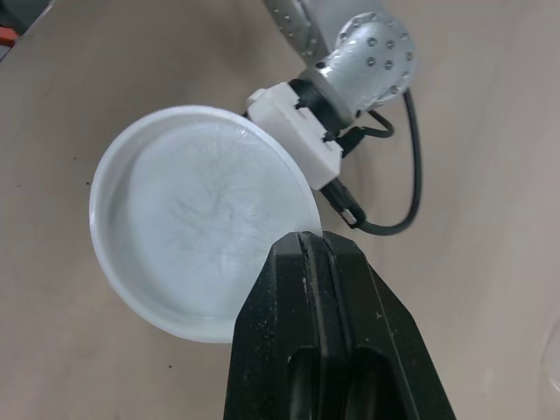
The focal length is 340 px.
The real-world distance between the translucent white lid at 197,219 and the spot at 205,150 is approximately 2.2 centimeters.
The real-world distance between the spot at 24,283 and the spot at 330,41 is approximately 23.9 centimeters.
The real-world distance between the spot at 111,177 and the spot at 281,270 is approximately 6.1 centimeters.
The real-world distance between the spot at 330,313 and the spot at 318,166 is approximately 9.0 centimeters.
In this image, the depth of the translucent white lid at 197,219 is roughly 11.0 centimeters.
In camera coordinates, the spot at 281,270 has a depth of 7.0 centimeters.
